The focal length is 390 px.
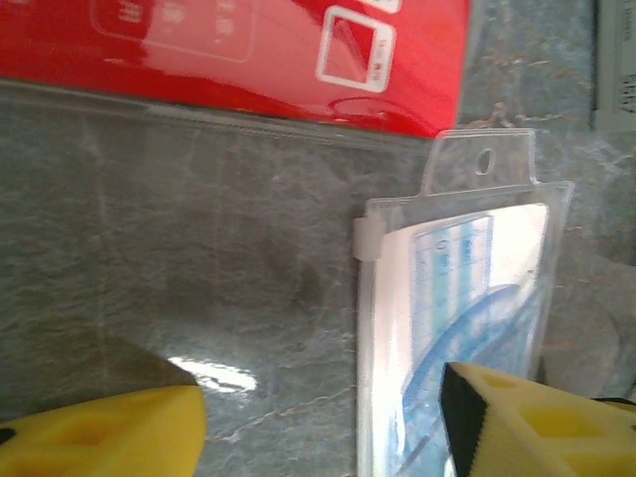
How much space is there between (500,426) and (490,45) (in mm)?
100

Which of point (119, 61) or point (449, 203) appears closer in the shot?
point (119, 61)

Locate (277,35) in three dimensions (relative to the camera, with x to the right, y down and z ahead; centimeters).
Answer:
(-0.6, -3.7, 7.1)

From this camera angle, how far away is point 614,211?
0.588 feet

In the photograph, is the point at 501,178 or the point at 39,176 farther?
the point at 501,178

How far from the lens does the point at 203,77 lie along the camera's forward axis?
0.068 m

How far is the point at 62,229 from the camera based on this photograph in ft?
0.223

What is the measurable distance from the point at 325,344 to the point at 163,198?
0.058 meters

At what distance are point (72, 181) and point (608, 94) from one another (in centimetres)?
17.5

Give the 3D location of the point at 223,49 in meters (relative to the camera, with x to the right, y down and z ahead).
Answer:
(-0.016, -0.033, 0.068)

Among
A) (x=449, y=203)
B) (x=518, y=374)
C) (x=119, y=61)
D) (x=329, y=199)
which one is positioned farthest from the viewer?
(x=518, y=374)

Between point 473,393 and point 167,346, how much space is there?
0.208 ft

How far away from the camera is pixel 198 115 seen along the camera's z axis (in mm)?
75

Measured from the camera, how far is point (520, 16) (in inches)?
4.50

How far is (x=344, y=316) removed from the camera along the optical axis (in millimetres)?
108

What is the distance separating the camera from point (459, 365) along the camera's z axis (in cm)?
8.7

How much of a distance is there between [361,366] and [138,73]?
0.308 ft

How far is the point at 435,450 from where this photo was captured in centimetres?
14.8

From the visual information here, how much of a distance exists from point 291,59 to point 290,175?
24 mm

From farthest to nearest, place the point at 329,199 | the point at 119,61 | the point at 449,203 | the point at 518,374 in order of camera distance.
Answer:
the point at 518,374
the point at 449,203
the point at 329,199
the point at 119,61

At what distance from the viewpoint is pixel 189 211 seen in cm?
7.9

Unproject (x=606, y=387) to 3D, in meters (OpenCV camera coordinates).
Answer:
(0.176, 0.089, 0.233)

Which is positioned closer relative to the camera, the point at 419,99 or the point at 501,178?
the point at 419,99
